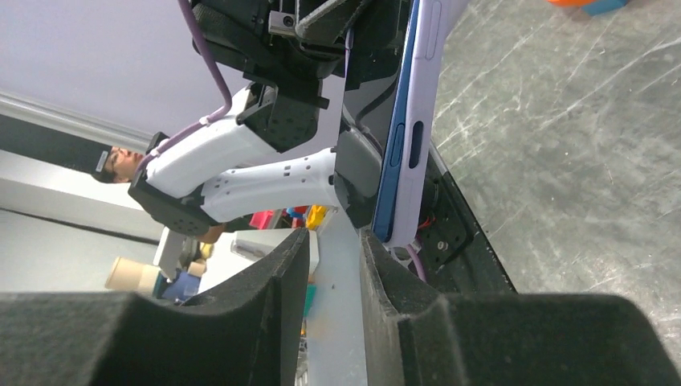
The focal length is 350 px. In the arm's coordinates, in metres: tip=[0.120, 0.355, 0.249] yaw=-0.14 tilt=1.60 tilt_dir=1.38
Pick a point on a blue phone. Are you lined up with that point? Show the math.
Blue phone: at (384, 213)
Spot straight below the gripper: (656, 333)
Error right in the picture ≈ 0.012 m, ignoring height (the point only appears left of the landing spot because of the viewpoint)
Error up in the picture ≈ 0.010 m
Picture right, in the arm's axes = (cos(yaw), sin(yaw)) = (cos(-0.14), sin(-0.14)) = (0.990, -0.140)
Picture up, in the arm's axes = (-sin(yaw), cos(yaw)) = (0.140, 0.990)
Move = error right × picture right + error up × picture up = 0.012 × (0.990, -0.140) + 0.010 × (0.140, 0.990) = (0.013, 0.008) m
Target = tip + move = (0.120, 0.355) + (0.013, 0.008) = (0.133, 0.363) m
Length of the move = √(0.013² + 0.008²) = 0.015 m
Lined up (within 0.02 m)? 0.015 < 0.02, so yes
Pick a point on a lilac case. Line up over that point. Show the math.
Lilac case: at (412, 177)
Spot straight below the gripper: (656, 333)
Error right in the picture ≈ 0.032 m, ignoring height (the point only appears left of the landing spot because of the viewpoint)
Error up in the picture ≈ 0.017 m
Picture right, in the arm's axes = (cos(yaw), sin(yaw)) = (cos(-0.14), sin(-0.14)) = (0.990, -0.140)
Picture up, in the arm's axes = (-sin(yaw), cos(yaw)) = (0.140, 0.990)
Move = error right × picture right + error up × picture up = 0.032 × (0.990, -0.140) + 0.017 × (0.140, 0.990) = (0.034, 0.012) m
Target = tip + move = (0.120, 0.355) + (0.034, 0.012) = (0.154, 0.367) m
Length of the move = √(0.034² + 0.012²) = 0.036 m
Already lined up (within 0.02 m)? 0.036 ≥ 0.02, so no
